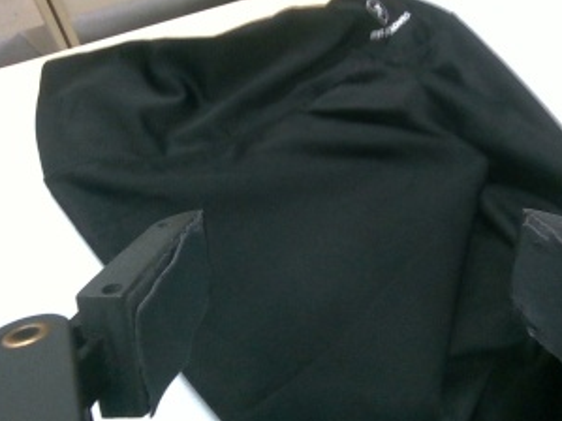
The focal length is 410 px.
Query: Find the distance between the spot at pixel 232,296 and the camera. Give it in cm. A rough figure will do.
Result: From where the picture was taken, the spot at pixel 232,296 is about 19 centimetres away.
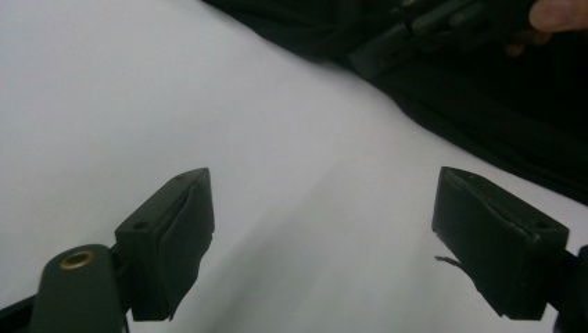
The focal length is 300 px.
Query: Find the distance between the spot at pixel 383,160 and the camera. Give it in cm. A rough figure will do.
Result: From where the picture was taken, the spot at pixel 383,160 is about 18 centimetres away.
